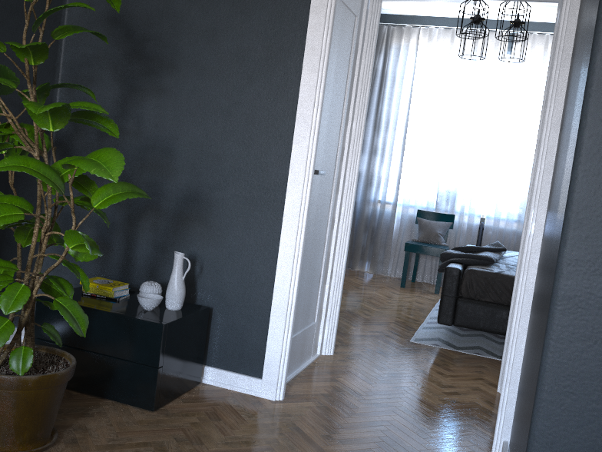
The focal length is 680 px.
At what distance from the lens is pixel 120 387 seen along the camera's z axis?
2933mm

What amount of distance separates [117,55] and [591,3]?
7.57 feet

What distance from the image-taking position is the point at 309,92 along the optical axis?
3.12m

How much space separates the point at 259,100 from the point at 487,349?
2665mm

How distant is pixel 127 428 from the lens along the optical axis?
8.89 feet

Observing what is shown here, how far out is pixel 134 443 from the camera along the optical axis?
2.58m

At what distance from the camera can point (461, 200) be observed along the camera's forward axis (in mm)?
7377

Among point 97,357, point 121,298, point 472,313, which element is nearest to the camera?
point 97,357

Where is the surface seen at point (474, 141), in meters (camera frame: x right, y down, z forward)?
(1.85, -0.91, 7.31)

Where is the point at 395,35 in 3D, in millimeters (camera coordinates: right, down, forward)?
(1043, -2110, 7560)

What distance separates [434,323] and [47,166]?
3896 millimetres

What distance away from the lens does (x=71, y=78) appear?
11.6 feet

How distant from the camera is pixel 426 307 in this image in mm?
6129

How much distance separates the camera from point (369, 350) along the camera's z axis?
4.41 metres

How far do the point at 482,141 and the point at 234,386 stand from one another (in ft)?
16.0

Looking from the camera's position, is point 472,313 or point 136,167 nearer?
point 136,167

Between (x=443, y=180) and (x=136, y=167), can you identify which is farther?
(x=443, y=180)

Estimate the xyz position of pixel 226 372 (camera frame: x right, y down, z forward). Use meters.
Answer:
(-0.36, 0.72, 3.33)

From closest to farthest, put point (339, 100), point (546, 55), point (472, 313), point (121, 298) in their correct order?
point (121, 298) → point (339, 100) → point (472, 313) → point (546, 55)

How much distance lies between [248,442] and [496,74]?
562 centimetres

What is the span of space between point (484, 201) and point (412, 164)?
3.19ft

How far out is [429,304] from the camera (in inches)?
250

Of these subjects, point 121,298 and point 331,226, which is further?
point 331,226
